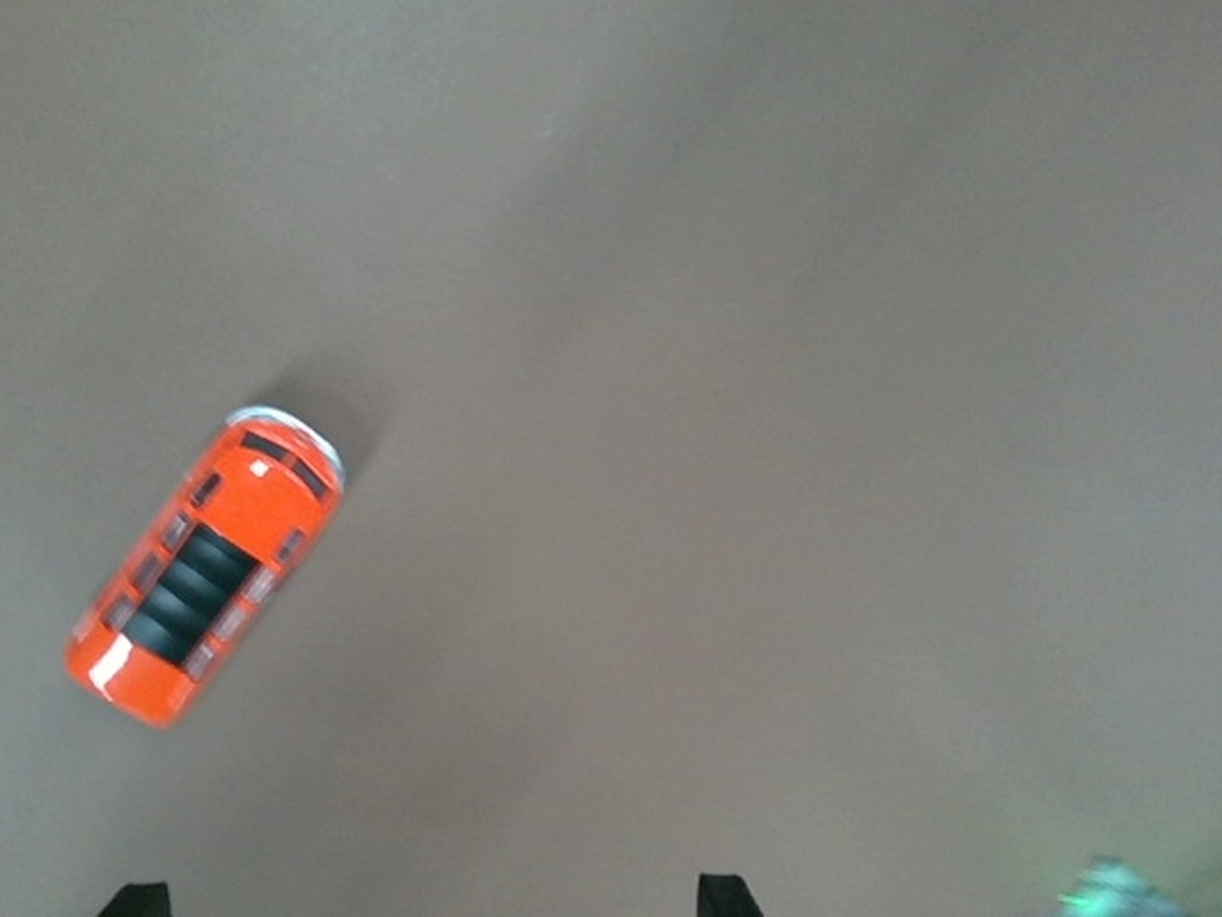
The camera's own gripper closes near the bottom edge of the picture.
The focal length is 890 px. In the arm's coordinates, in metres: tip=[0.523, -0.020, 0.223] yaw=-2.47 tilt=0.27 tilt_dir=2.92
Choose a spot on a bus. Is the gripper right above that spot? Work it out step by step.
Bus: at (202, 574)
Spot straight below the gripper: (379, 556)
Gap right in the image: about -0.064 m
Gap up in the image: about 0.013 m (measured parallel to the ground, though from here the point appears below the landing spot)
Image right, in the arm's axes = (cos(yaw), sin(yaw)) = (cos(-2.47), sin(-2.47)) = (-0.783, -0.622)
Image up, in the arm's axes = (-sin(yaw), cos(yaw)) = (0.622, -0.783)
Move = gap right * image right + gap up * image up = -0.064 * (-0.783, -0.622) + 0.013 * (0.622, -0.783) = (0.058, 0.030) m
Goal = tip + move = (0.523, -0.020) + (0.058, 0.030) = (0.581, 0.010) m
Distance to move = sqrt(0.058^2 + 0.030^2) = 0.065 m
Lined up (within 0.02 m)? 0.065 >= 0.02, so no
